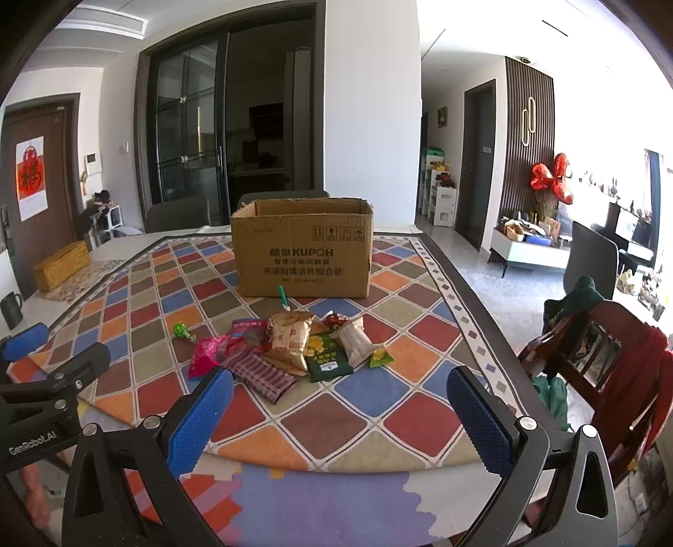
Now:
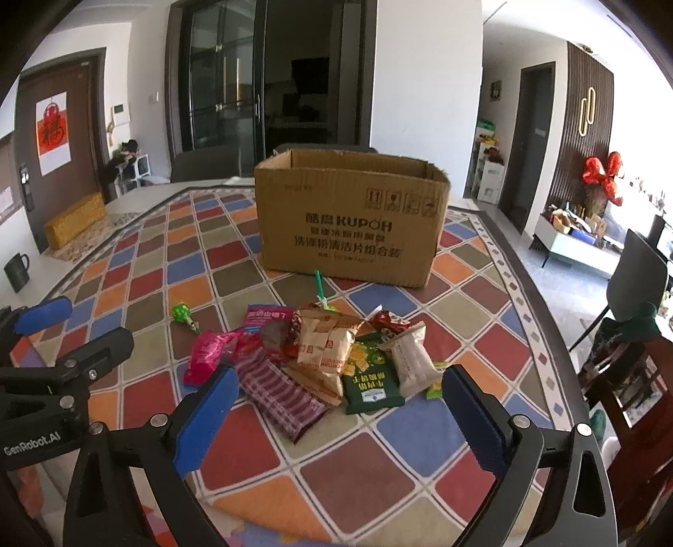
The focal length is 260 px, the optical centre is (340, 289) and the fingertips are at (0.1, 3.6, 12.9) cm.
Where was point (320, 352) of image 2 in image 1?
[288, 339]
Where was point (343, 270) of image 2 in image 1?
[302, 290]
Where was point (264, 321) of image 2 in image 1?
[246, 328]
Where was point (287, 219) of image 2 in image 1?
[257, 254]
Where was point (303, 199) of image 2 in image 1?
[267, 238]
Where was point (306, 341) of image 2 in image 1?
[277, 333]
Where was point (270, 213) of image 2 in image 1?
[244, 251]
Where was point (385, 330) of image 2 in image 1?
[335, 326]
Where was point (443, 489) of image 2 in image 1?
[390, 425]
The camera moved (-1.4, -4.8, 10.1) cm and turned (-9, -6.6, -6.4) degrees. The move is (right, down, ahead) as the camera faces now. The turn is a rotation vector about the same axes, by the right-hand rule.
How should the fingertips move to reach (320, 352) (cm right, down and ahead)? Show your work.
Same point in image 1: (288, 339)
Lens distortion: small
With the camera's turn undone = (288, 339) rotated by (9, 6.6, 6.4) degrees = (316, 293)
Disparity in y = 293 − 352 = -59 px
Pixels from centre = 293 − 289 = 4 px
Depth = (focal length × move down − pixels from centre × move ahead) ÷ disparity = (260 × (-4.8) − 4 × 10.1) ÷ (-59) = (-1248 − 40.4) ÷ (-59) = -1288.4 ÷ (-59) = 21.8 cm
Right of the camera = (x − centre x) × depth ÷ focal length = (320 − 340) × 21.8 ÷ 260 = -1.7 cm
Down from the camera = (y − centre y) × depth ÷ focal length = (352 − 289) × 21.8 ÷ 260 = 5.3 cm
Offset = (right, down, depth) − fingertips = (-1.7, 5.3, 21.8) − (0.1, 3.6, 12.9) = (-1.8, 1.7, 8.9) cm
Would closing now pinch that exact spot? no
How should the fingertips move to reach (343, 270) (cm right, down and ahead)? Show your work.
Same point in image 1: (302, 290)
Lens distortion: small
With the camera's turn undone = (302, 290) rotated by (9, 6.6, 6.4) degrees = (334, 246)
Disparity in y = 246 − 270 = -24 px
Pixels from centre = 246 − 289 = -43 px
Depth = (focal length × move down − pixels from centre × move ahead) ÷ disparity = (260 × (-4.8) − (-43) × 10.1) ÷ (-24) = (-1248 − (-434.3)) ÷ (-24) = -813.7 ÷ (-24) = 33.9 cm
Right of the camera = (x − centre x) × depth ÷ focal length = (343 − 340) × 33.9 ÷ 260 = 0.4 cm
Down from the camera = (y − centre y) × depth ÷ focal length = (270 − 289) × 33.9 ÷ 260 = -2.5 cm
Offset = (right, down, depth) − fingertips = (0.4, -2.5, 33.9) − (0.1, 3.6, 12.9) = (0.3, -6.1, 21.0) cm
Would closing now pinch that exact spot? no
